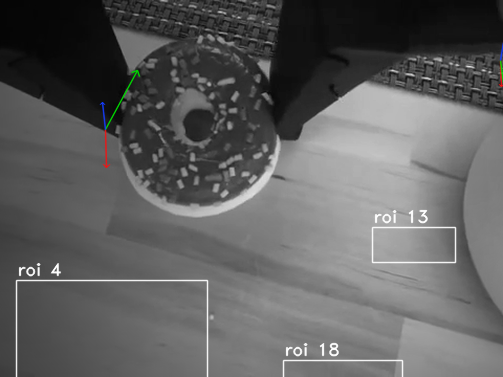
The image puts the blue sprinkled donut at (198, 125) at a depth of 10 centimetres.
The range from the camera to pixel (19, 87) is 7 centimetres.
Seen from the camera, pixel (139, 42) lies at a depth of 11 centimetres.
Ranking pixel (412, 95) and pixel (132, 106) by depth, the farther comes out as pixel (412, 95).
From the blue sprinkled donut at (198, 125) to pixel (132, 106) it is 2 centimetres.
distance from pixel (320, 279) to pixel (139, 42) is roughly 10 centimetres
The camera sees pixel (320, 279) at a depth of 10 centimetres.
